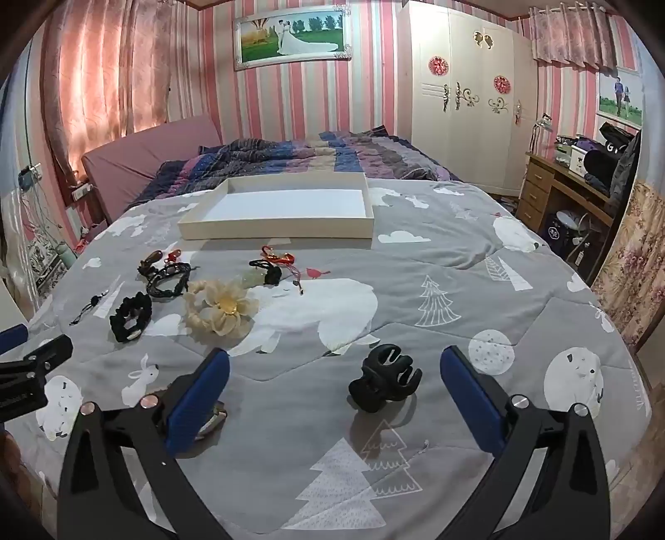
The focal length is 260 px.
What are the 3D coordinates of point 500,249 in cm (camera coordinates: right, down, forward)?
(27.5, -3.8, 35.7)

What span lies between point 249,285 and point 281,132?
297.2cm

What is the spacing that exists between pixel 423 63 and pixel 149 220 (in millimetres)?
2565

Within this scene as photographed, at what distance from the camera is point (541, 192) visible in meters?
1.61

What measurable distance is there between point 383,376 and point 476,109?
112.48 inches

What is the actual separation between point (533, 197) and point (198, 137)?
3.42m

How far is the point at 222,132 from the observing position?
2636 millimetres

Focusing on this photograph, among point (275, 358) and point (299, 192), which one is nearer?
point (275, 358)

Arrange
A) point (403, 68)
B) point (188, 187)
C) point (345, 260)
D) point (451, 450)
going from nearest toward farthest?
point (451, 450) < point (345, 260) < point (188, 187) < point (403, 68)

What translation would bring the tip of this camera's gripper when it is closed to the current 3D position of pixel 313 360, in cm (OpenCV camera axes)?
(-1.9, 4.2, 9.1)

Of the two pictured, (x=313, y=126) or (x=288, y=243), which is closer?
(x=288, y=243)

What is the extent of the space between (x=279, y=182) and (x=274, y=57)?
108.66 inches

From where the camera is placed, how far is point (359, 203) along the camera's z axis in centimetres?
48.5

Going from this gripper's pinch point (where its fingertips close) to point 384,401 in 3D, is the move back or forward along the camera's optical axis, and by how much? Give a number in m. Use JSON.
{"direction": "forward", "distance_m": 0.046}

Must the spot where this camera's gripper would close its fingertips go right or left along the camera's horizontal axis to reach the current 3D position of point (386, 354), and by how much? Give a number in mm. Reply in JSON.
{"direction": "right", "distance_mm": 41}

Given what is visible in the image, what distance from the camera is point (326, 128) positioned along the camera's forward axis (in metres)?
2.67

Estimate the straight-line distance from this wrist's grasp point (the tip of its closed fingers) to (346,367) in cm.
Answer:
9.7

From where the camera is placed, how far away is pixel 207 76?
2139mm

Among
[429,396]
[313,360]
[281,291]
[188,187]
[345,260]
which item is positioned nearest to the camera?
[429,396]

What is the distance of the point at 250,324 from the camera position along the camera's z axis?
0.830 feet

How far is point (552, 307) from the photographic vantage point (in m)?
0.25

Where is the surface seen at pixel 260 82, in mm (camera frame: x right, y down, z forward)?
(-838, -2205, 2277)

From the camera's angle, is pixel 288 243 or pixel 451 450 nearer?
pixel 451 450

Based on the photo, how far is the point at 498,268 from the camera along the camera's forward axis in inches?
12.56

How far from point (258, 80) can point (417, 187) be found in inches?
112.15

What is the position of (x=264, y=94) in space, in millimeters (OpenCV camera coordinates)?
(-804, -2073, 2381)

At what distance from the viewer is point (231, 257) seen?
351 mm
